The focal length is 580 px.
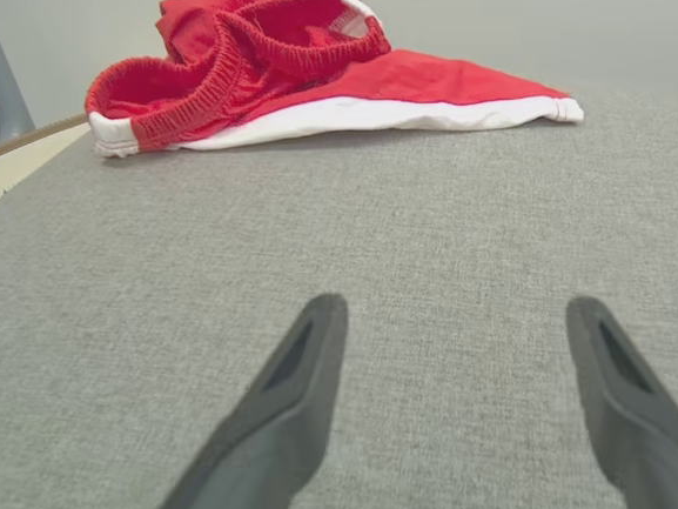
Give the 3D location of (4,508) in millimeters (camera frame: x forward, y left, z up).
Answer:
(190, 96, -74)

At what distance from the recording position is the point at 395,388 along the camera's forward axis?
0.647ft

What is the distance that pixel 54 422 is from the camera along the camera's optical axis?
0.686 feet

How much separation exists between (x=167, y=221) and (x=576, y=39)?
0.587 metres

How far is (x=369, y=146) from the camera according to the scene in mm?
327

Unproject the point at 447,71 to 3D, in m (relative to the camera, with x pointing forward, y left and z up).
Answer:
(0.344, -0.064, 0.110)

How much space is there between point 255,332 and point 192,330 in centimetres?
2.4

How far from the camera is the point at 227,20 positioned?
0.338 m

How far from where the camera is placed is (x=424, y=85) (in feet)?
1.102

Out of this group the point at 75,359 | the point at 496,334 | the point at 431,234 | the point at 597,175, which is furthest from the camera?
the point at 597,175

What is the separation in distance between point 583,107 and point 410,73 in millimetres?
115

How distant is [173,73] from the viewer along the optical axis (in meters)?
0.365

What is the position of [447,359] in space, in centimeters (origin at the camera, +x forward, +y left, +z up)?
(20.2, -3.8, -3.7)

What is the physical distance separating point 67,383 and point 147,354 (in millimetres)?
26

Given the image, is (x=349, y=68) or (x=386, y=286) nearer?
(x=386, y=286)

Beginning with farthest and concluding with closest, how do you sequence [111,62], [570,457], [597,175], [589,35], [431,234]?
[111,62] > [589,35] > [597,175] > [431,234] > [570,457]

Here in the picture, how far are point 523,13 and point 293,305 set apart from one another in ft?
1.948

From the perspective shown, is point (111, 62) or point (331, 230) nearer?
point (331, 230)

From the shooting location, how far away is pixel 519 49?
2.316 ft

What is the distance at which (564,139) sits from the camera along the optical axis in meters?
0.316

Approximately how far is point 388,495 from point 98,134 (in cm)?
24.4

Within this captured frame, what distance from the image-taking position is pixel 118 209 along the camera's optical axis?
304 mm
